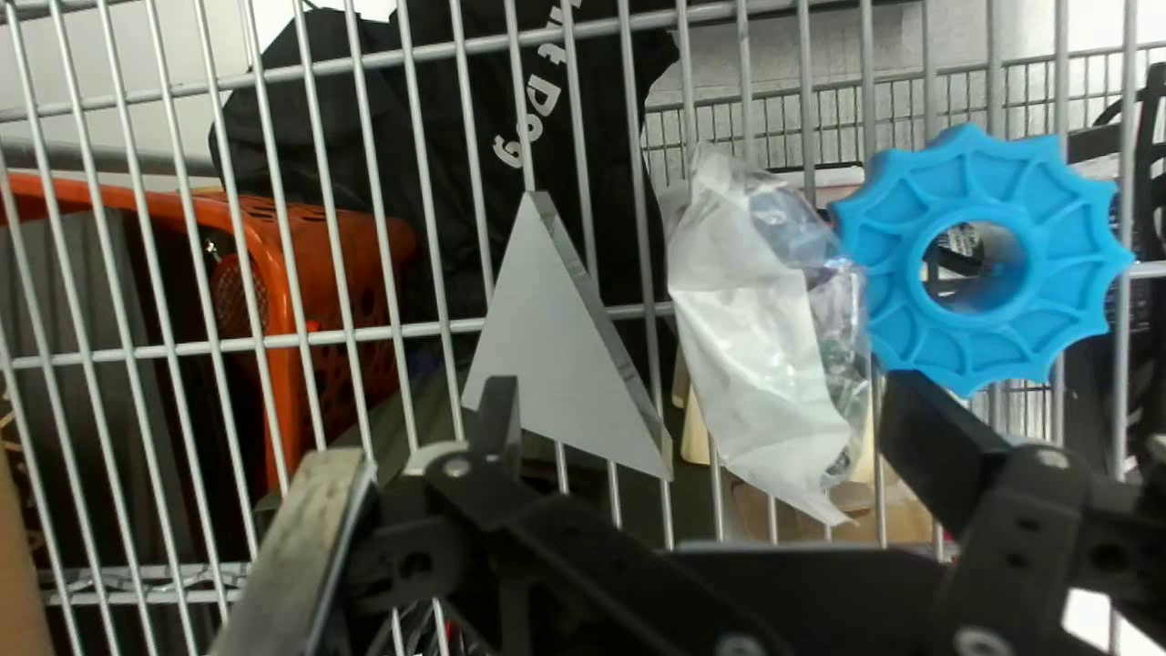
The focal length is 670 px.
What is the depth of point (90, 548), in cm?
31.5
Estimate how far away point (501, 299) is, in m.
0.224
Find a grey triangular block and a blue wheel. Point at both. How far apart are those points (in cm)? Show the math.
Grey triangular block: at (556, 338), depth ≈ 22.2 cm
Blue wheel: at (884, 268), depth ≈ 20.9 cm
Gap in the image plane ≈ 10.5 cm
Depth gap = 22.2 - 20.9 = 1.3 cm
Distance = √(gap in the image plane² + depth gap²) = √(10.5² + 1.3²) = 10.6 cm
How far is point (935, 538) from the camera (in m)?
0.282
